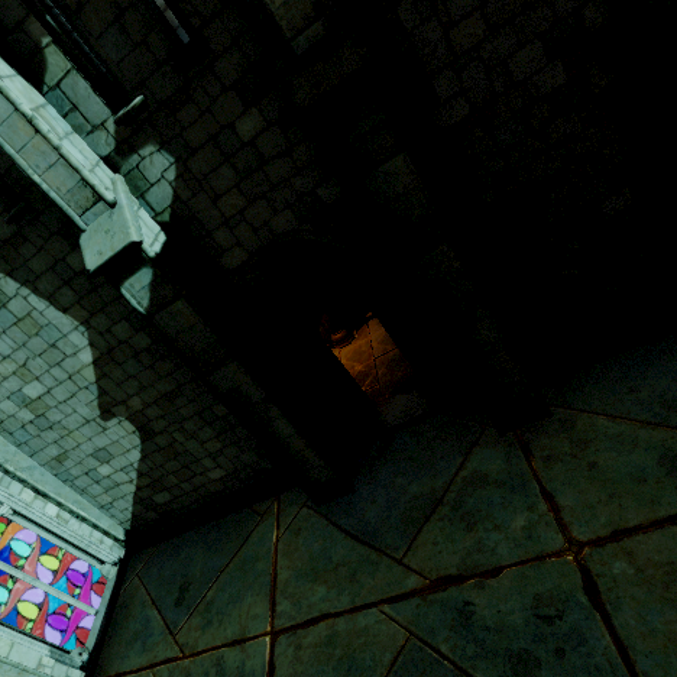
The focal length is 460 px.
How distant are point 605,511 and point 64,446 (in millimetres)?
8656

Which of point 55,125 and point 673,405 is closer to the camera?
point 55,125

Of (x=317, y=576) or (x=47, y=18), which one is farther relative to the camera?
(x=317, y=576)

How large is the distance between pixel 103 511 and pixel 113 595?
5.39 feet

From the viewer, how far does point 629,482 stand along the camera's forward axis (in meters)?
5.75

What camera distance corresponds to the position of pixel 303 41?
4.69m

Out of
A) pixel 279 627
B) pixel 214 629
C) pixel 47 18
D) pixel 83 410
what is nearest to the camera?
pixel 47 18

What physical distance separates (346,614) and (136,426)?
15.2 ft

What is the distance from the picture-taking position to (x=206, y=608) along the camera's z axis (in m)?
7.58

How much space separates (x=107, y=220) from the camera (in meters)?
5.48

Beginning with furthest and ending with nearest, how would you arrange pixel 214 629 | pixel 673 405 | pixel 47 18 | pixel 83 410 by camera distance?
pixel 83 410
pixel 214 629
pixel 673 405
pixel 47 18

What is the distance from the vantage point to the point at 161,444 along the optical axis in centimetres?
823

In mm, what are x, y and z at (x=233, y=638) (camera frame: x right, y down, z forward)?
(-1646, 4625, 6900)

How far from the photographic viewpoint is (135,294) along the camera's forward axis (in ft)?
19.1

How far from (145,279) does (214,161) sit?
173cm

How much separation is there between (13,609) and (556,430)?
949cm

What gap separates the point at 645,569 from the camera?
16.7 ft

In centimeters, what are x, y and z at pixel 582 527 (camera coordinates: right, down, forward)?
(278, 220, 566)

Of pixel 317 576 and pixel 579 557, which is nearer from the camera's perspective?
pixel 579 557

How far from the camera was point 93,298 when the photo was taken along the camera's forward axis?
21.7 feet

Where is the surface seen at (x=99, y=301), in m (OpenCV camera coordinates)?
(-3.64, -0.55, 6.65)

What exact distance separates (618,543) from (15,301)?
336 inches

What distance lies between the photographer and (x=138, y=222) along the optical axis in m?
5.59
